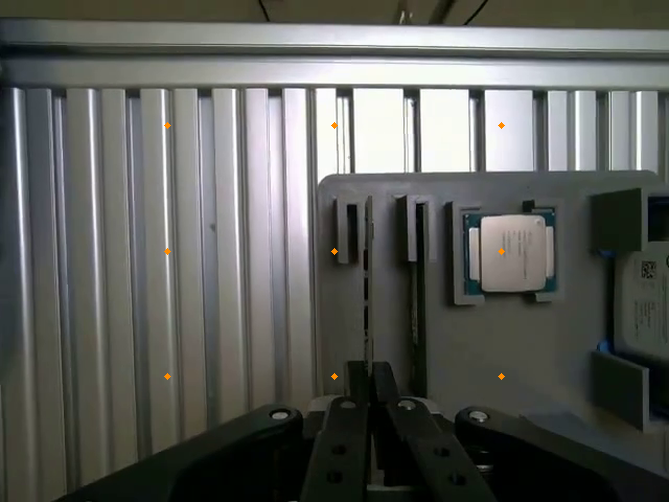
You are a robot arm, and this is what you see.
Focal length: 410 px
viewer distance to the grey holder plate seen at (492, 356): 23.8 cm
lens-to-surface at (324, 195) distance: 23.3 cm
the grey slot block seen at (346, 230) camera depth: 21.4 cm
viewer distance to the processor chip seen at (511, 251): 22.4 cm
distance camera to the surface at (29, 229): 22.9 cm
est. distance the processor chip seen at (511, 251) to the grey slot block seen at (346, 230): 9.2 cm
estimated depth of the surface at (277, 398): 24.0 cm
